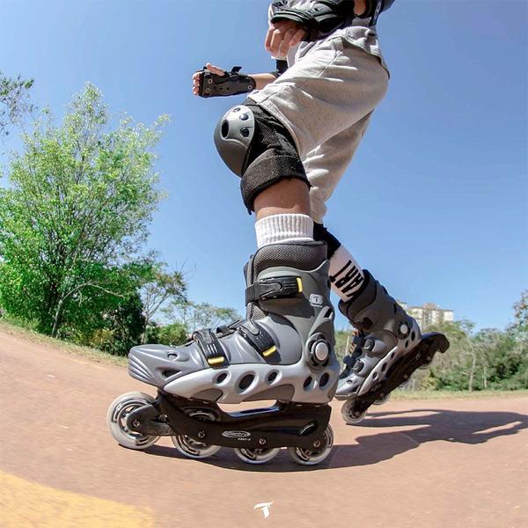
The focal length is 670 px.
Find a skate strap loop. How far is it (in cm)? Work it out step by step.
Pixel: (274, 289)
Opposite edges: (245, 294), (302, 283)
Span in the image = sqrt((302 - 245)**2 + (294 - 283)**2) = 58 px
Physical span ~ 9.3 cm
Depth = focal length * physical span / span in the image = 670 * 9.3 / 58 = 107.4 cm
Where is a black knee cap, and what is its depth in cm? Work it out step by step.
Pixel: (257, 150)
Opposite edges: (231, 109), (277, 181)
Span in the image = sqrt((277 - 231)**2 + (181 - 109)**2) = 85 px
Physical span ~ 14.6 cm
Depth = focal length * physical span / span in the image = 670 * 14.6 / 85 = 115.1 cm
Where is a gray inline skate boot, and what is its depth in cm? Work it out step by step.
Pixel: (245, 370)
Opposite edges: (133, 448), (328, 300)
Span in the image = sqrt((328 - 133)**2 + (448 - 300)**2) = 245 px
Physical span ~ 39.1 cm
Depth = focal length * physical span / span in the image = 670 * 39.1 / 245 = 106.9 cm
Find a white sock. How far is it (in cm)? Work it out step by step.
Pixel: (283, 229)
Opposite edges: (255, 231), (312, 225)
Span in the image = sqrt((312 - 255)**2 + (231 - 225)**2) = 57 px
Physical span ~ 9.7 cm
Depth = focal length * physical span / span in the image = 670 * 9.7 / 57 = 114.0 cm
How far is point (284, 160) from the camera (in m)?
1.134
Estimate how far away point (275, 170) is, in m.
1.126
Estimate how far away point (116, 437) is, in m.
1.016
